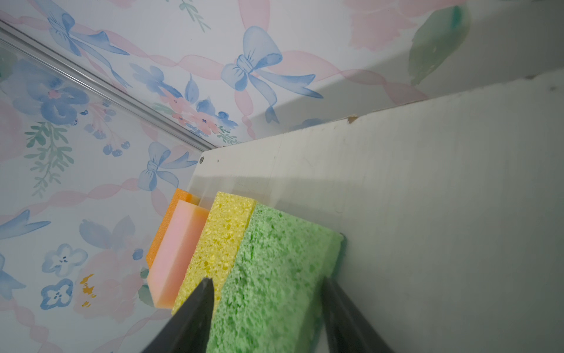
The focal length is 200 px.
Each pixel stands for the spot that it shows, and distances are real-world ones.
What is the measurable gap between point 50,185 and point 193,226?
1.658ft

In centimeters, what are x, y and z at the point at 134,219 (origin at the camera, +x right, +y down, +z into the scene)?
(-38.4, 11.4, 57.3)

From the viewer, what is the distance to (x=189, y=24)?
0.969 ft

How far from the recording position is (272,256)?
0.118 meters

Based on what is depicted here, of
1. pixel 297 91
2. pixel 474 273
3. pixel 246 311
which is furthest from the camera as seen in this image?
pixel 297 91

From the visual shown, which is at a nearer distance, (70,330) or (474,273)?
(474,273)

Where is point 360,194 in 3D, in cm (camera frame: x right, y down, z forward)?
(5.3, 1.0, 11.2)

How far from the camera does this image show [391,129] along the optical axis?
0.371 ft

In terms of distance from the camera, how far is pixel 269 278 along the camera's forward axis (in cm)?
11.3

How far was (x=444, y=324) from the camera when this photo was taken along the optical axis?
0.231 feet

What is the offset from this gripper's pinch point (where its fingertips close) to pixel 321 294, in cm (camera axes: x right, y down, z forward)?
(2.7, 0.2, 0.1)

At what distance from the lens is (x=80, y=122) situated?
513 millimetres

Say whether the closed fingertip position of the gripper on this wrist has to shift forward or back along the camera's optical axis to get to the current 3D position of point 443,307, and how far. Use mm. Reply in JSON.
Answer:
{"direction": "back", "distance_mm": 22}

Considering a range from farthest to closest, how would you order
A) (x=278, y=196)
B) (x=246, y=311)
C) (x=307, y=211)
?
(x=278, y=196), (x=307, y=211), (x=246, y=311)

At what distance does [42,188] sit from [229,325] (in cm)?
61.0

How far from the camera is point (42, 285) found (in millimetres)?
450

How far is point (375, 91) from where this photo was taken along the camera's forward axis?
293 mm

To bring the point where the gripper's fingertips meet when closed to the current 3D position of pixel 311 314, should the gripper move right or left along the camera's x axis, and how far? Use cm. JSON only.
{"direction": "right", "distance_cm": 2.2}

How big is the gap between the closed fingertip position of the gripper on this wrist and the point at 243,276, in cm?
3.8

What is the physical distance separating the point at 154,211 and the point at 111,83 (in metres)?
0.348

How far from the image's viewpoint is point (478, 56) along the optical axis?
21.1cm

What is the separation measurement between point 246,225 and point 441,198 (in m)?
0.121

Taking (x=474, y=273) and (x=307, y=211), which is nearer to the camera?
(x=474, y=273)

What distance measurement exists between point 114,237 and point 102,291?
129mm

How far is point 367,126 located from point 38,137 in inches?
27.28

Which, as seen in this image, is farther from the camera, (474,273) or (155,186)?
(155,186)

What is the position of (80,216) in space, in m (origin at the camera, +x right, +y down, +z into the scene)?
(-0.471, 0.093, 0.498)
